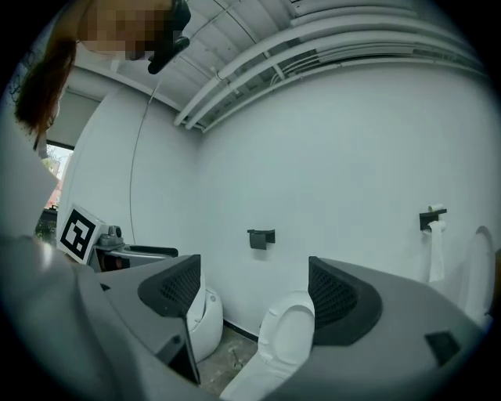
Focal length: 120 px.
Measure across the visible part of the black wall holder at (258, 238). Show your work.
True size ≈ 18.2 cm
Opposite edges: (250, 239), (275, 239)
Apparent size = 275 - 250 = 25 px
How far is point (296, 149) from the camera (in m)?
0.829
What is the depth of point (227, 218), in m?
1.111
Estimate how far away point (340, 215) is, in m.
0.603
